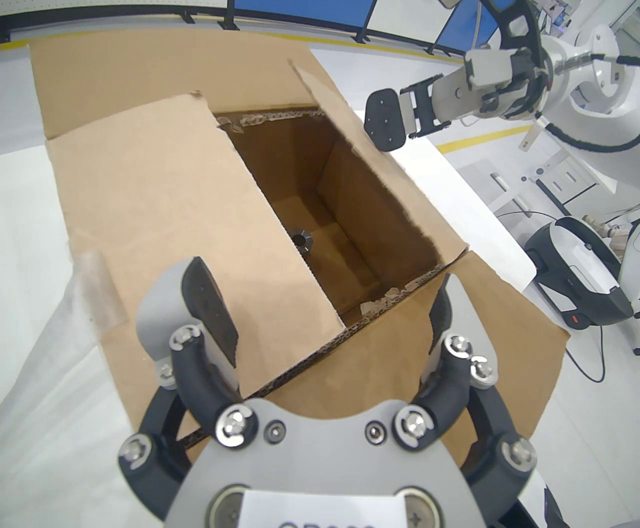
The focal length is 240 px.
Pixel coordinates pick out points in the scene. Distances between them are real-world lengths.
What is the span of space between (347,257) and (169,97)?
0.943ft

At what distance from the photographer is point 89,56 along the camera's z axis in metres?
0.183

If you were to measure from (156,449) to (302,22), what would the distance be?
2.994 m

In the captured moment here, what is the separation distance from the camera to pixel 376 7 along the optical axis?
7.243 feet

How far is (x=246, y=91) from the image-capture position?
0.796 feet

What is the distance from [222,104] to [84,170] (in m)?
0.135

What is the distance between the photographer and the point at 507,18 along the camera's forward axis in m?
0.190

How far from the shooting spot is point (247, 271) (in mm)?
150

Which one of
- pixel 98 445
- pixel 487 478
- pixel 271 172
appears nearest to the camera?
pixel 487 478

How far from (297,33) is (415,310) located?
9.210ft

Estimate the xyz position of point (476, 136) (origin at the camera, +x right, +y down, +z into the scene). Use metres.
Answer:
(1.516, -1.297, 2.331)

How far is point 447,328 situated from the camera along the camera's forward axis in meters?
0.092

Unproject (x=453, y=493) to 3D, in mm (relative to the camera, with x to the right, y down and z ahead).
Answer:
(28, 50, 48)

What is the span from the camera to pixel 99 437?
0.691ft

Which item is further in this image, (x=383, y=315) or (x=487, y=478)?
(x=383, y=315)

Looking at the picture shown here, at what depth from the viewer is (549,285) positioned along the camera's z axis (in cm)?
146.9

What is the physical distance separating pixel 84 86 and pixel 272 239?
0.203 metres

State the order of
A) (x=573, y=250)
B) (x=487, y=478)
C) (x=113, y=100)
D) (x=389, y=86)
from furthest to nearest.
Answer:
(x=389, y=86) > (x=573, y=250) > (x=113, y=100) > (x=487, y=478)

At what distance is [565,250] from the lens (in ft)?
4.451

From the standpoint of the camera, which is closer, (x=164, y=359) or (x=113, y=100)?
(x=164, y=359)

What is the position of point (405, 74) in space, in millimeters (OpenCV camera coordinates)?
(833, -2000, 2415)
